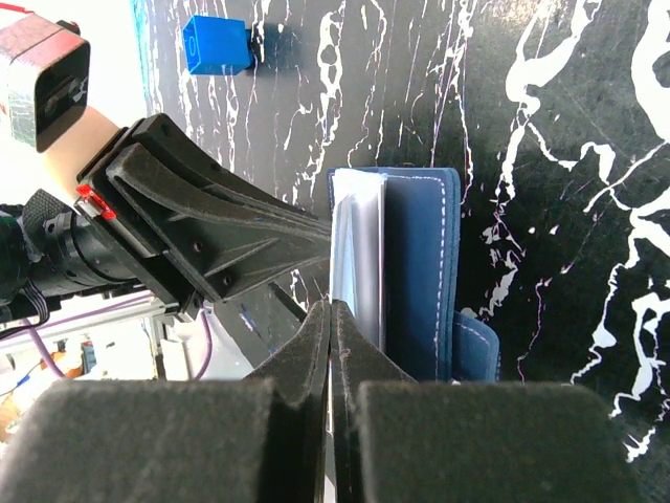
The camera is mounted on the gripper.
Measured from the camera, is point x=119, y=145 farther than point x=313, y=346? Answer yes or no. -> Yes
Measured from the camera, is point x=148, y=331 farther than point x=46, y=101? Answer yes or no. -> Yes
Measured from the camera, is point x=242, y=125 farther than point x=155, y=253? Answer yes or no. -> Yes
